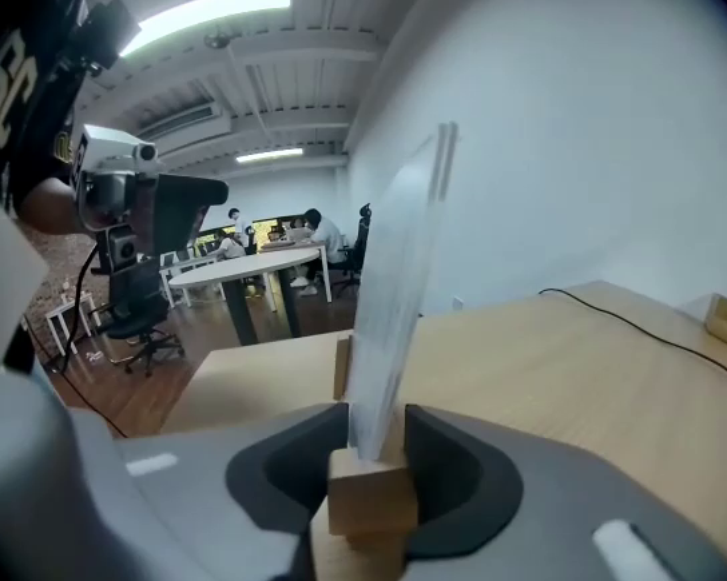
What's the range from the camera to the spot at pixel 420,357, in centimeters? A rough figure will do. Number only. 21
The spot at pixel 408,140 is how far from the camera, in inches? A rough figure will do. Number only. 59
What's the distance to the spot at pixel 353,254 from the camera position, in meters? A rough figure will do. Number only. 2.81
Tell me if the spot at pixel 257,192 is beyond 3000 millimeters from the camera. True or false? true
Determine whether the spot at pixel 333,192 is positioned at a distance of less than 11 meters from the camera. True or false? true
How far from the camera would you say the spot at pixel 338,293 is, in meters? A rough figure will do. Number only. 2.92
